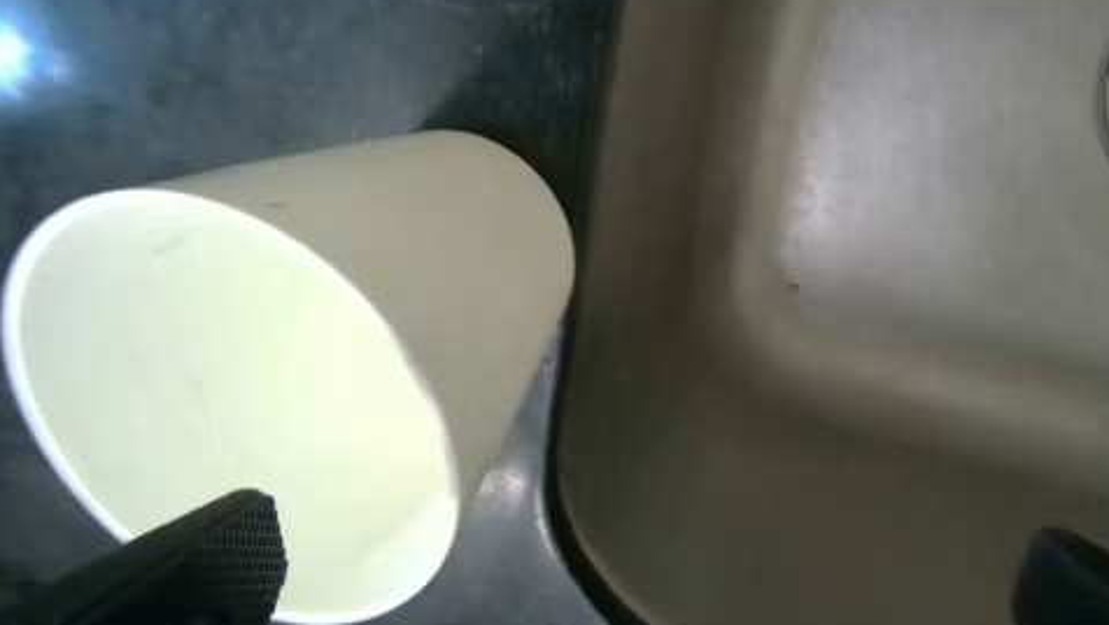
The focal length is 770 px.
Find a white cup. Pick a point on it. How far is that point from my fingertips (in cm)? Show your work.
Where the fingertips would meet: pixel (649, 556), depth ~ 9.7 cm
White cup: pixel (357, 262), depth ~ 10.0 cm
Forward = object depth - fingertip depth = 10.0 - 9.7 = 0.3 cm
Right of the fingertips ~ -3.8 cm
Down from the fingertips ~ -3.8 cm
Straight-line distance = sqrt(forward**2 + right**2 + down**2) = sqrt(0.3**2 + (-3.8)**2 + (-3.8)**2) = 5.4 cm
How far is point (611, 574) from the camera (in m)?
0.239
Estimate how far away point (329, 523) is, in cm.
13.7
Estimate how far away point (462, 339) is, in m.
0.111
